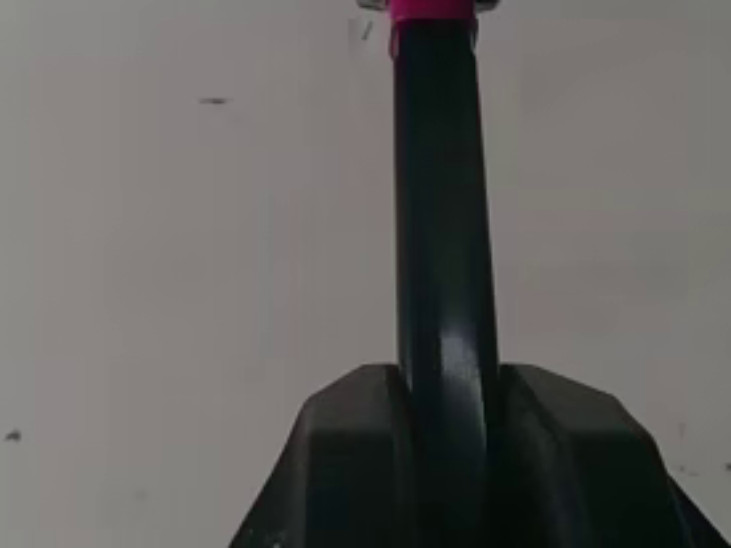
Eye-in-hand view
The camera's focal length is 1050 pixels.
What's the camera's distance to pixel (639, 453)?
7.4 centimeters
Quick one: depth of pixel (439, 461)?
8.5 centimeters
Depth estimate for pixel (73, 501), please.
18.6 centimeters
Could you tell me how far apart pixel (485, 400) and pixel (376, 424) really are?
1.4 centimeters
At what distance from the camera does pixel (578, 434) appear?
7.5 centimeters
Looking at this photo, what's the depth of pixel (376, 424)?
7.7 centimeters
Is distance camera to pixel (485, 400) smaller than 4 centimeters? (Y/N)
N
